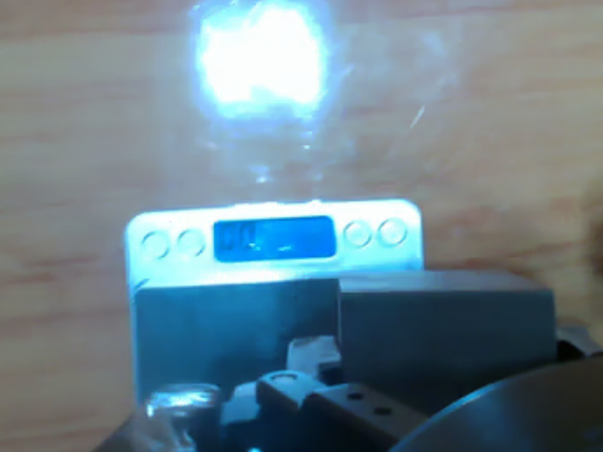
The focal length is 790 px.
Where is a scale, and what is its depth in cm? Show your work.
Position in the image: (219, 312)
Endpoints: (270, 204), (282, 360)
Span in the image = sqrt((282 - 270)^2 + (360 - 204)^2) = 156 px
Actual span: about 5.5 cm
Depth = focal length * actual span / span in the image = 790 * 5.5 / 156 = 27.9 cm
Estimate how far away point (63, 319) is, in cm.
29.4
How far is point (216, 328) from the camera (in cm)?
27.9
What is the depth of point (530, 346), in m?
0.17
